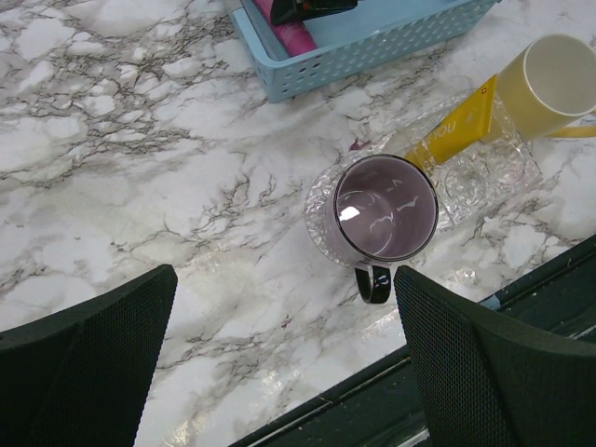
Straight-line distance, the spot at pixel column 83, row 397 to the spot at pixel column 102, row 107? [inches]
Approximately 14.3 in
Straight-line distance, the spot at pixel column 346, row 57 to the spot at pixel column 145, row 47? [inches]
Approximately 8.6 in
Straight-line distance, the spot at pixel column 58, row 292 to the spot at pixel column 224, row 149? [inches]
Approximately 8.3 in
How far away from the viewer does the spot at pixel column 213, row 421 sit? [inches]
Approximately 13.3 in
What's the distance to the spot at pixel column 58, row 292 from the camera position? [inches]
Approximately 13.4 in
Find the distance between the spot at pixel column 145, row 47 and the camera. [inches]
Approximately 15.4 in
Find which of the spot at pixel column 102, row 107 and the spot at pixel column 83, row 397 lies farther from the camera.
The spot at pixel column 102, row 107
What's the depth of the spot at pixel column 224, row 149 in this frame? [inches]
Approximately 15.0 in
